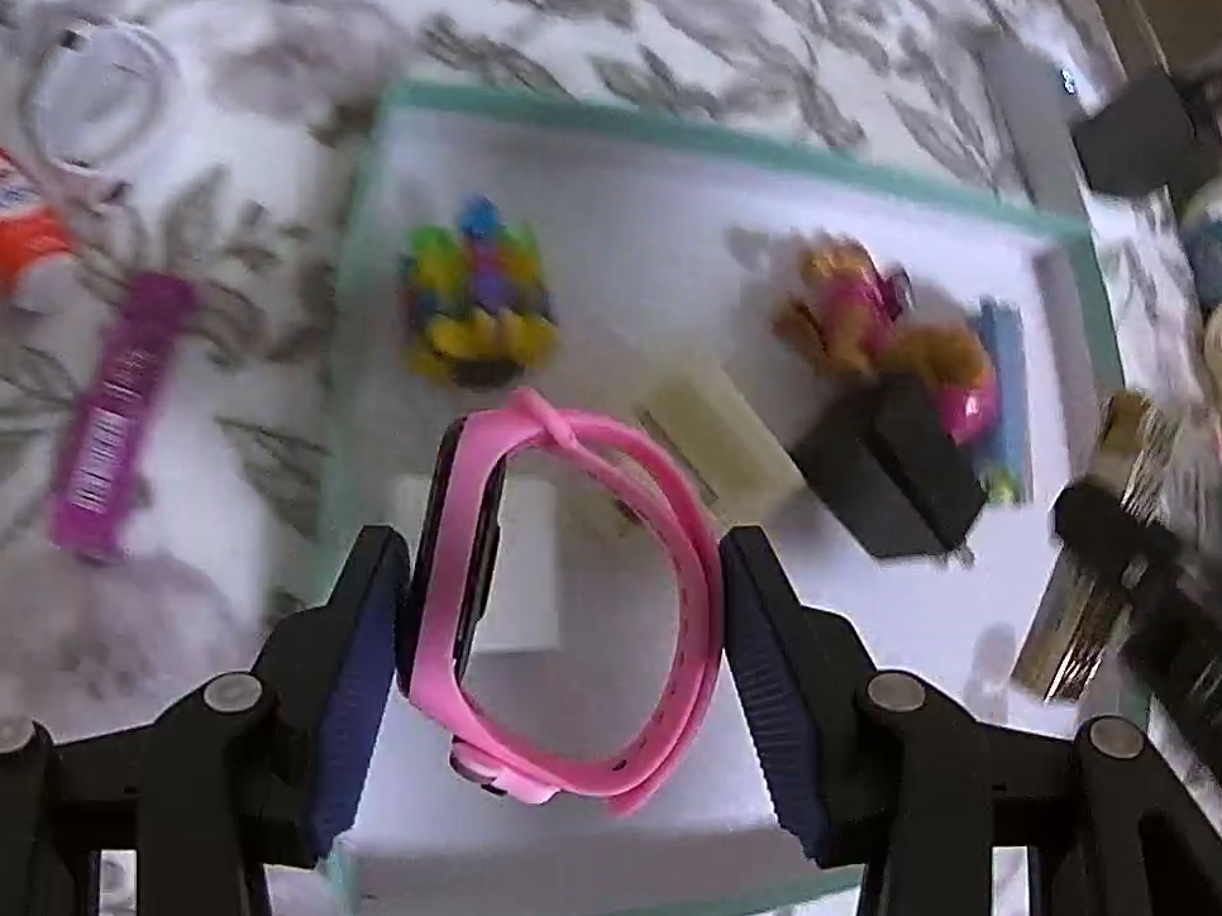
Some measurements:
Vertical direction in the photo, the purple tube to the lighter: down.
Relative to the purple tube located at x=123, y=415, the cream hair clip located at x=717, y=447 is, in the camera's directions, 16 centimetres to the right, 1 centimetre down and 2 centimetres forward.
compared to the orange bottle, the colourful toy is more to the right in this shot.
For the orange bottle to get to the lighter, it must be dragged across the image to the right.
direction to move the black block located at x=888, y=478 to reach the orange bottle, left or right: left
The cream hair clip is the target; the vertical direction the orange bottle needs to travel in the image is down.
